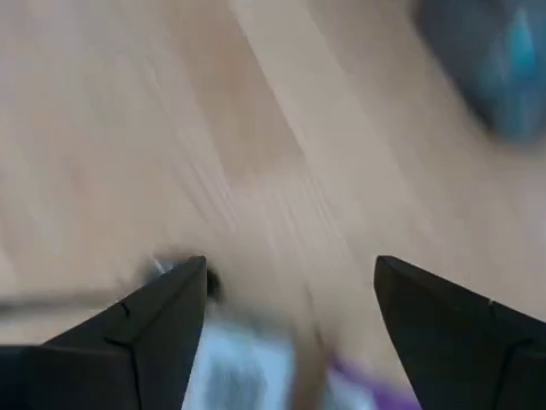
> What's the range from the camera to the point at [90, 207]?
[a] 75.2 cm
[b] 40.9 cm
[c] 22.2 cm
[c]
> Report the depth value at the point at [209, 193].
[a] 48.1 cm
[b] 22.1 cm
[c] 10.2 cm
[b]
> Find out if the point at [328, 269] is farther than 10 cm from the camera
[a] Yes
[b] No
[a]
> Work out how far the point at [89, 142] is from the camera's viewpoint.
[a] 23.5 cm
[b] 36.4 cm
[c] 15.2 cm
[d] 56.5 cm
[a]
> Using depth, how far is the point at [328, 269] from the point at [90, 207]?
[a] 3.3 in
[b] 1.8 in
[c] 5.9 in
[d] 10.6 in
[c]
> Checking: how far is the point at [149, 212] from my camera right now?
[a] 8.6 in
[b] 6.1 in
[a]
